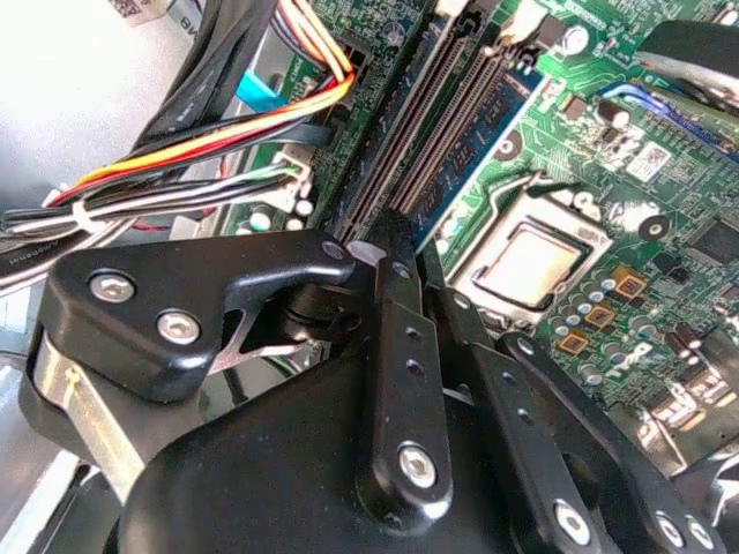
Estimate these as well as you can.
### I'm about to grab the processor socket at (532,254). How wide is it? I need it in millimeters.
about 55 mm

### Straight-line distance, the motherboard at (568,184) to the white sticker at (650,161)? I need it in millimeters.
about 30 mm

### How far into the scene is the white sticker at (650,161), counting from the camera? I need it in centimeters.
about 16.9 cm

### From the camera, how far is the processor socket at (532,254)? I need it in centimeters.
about 18.6 cm

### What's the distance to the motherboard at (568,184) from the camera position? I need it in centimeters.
about 17.4 cm

